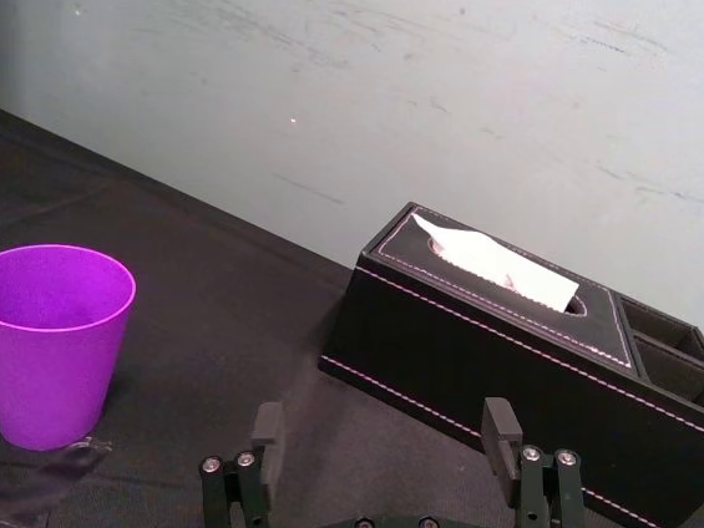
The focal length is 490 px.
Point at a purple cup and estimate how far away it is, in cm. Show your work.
Location: (46, 304)
Edges: (37, 246), (86, 433)
Size in pixels = √((86 - 37)² + (433 - 246)²) = 193 px
Physical size ≈ 9.3 cm
Distance from the camera = focal length · physical size / size in pixels = 490 · 9.3 / 193 = 23.6 cm
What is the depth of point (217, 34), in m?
0.71
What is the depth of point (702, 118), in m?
0.57
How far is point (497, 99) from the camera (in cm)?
62.3
